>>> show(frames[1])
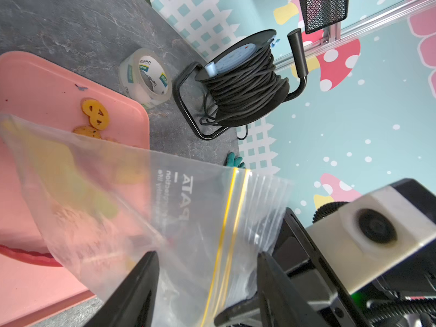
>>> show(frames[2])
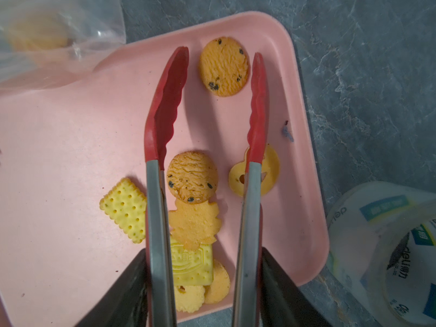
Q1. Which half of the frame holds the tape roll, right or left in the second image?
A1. right

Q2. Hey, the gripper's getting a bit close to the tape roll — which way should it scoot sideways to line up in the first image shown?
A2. left

